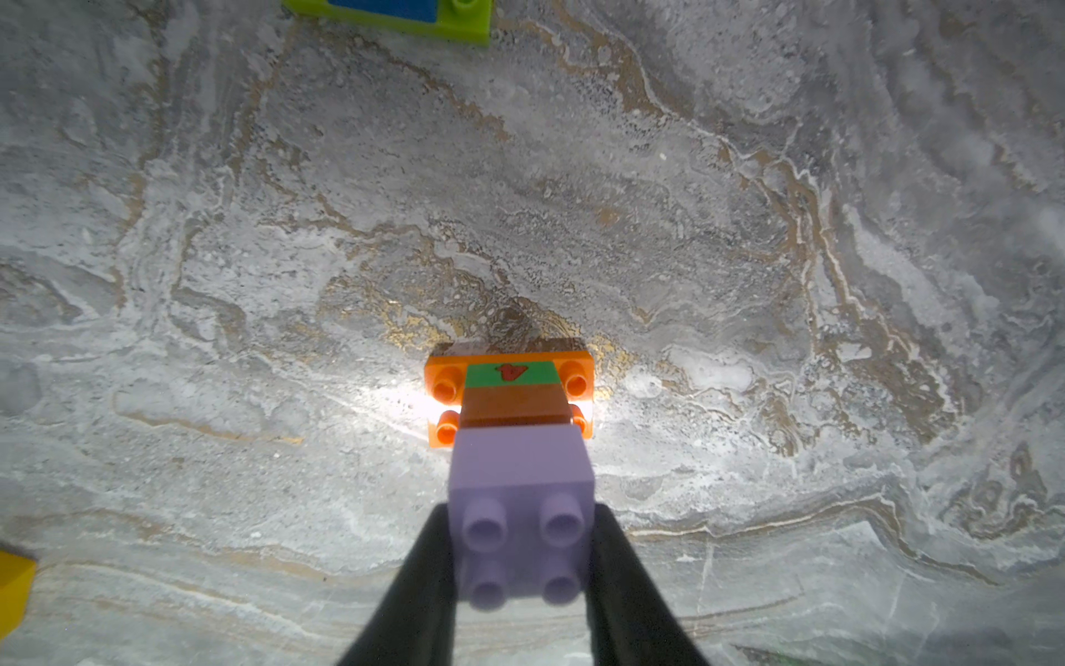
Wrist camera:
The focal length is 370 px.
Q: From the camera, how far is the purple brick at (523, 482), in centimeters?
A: 7.7 cm
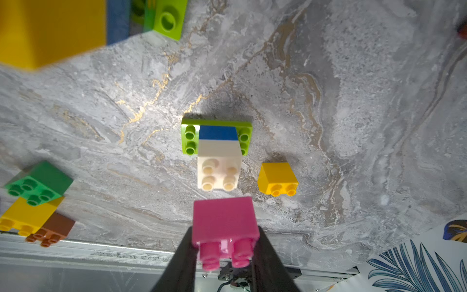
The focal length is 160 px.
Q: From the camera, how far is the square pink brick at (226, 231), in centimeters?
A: 8.0 cm
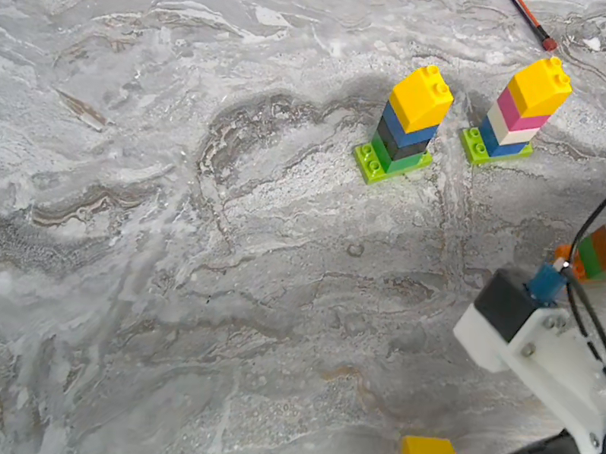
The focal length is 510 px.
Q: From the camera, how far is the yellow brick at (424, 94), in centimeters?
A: 37.2 cm
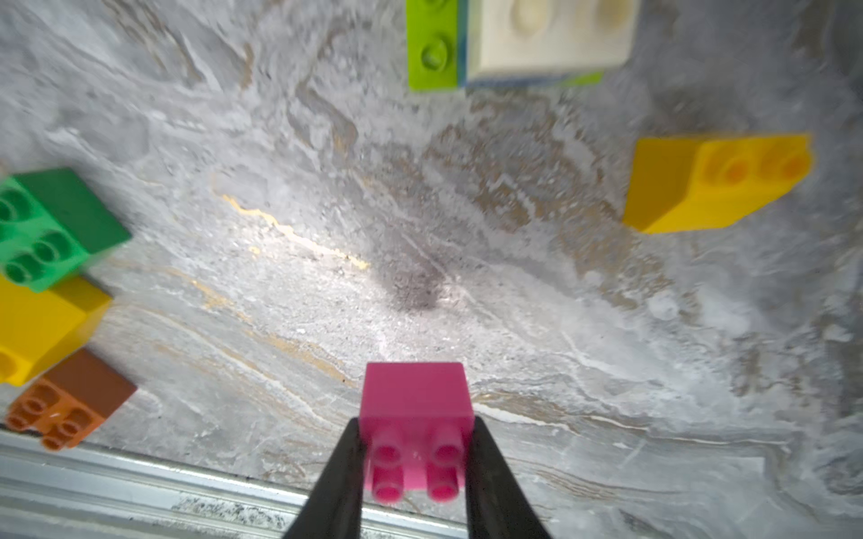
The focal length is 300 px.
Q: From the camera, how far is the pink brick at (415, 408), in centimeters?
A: 8.3 cm
